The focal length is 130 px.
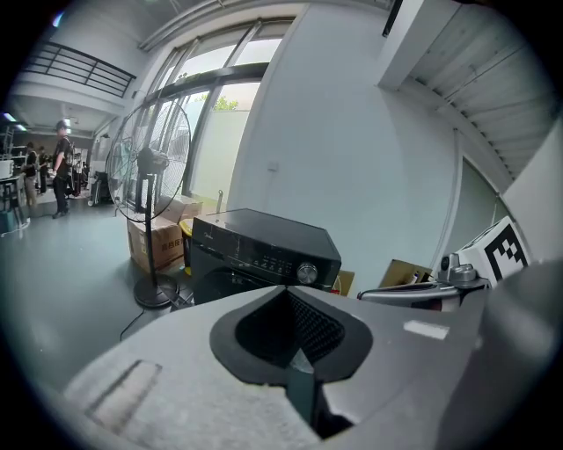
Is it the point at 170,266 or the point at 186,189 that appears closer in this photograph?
the point at 170,266

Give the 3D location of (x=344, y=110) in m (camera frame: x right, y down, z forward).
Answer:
(0.549, -1.026, 0.928)

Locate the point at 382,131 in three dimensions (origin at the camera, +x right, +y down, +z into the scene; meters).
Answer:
(0.891, -0.832, 0.896)

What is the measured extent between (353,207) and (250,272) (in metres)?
0.96

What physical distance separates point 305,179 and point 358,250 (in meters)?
0.77

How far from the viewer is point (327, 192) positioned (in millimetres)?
1058

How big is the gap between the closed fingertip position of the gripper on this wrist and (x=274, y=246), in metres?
0.31

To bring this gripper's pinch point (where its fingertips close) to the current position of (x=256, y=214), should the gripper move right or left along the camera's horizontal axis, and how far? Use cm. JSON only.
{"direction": "left", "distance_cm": 18.4}

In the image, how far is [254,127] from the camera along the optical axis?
42.50 inches

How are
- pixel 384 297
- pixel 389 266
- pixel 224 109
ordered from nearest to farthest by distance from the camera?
pixel 384 297, pixel 389 266, pixel 224 109

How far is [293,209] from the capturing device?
112.3cm

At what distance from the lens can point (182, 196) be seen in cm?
143.5

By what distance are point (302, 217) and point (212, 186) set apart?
120.7 centimetres

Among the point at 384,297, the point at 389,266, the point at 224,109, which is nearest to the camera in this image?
the point at 384,297

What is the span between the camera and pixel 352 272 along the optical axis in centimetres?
108.6

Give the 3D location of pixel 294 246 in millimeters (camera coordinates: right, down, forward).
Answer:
(35, 80, 442)

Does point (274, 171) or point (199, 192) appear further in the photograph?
point (199, 192)

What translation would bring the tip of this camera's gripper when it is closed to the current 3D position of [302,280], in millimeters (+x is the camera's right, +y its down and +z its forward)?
(51, 133, 294)

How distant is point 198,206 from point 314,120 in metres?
1.49

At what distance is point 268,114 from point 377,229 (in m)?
1.45

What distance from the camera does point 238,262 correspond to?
1.484 ft

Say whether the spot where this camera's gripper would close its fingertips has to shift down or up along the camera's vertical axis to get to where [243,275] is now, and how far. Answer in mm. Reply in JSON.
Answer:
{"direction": "down", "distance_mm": 141}

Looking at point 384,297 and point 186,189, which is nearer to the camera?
point 384,297

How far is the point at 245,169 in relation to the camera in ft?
3.75

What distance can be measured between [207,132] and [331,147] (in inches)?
64.49

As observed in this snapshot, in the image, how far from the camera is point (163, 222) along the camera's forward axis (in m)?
1.03

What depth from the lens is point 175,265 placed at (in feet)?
3.69
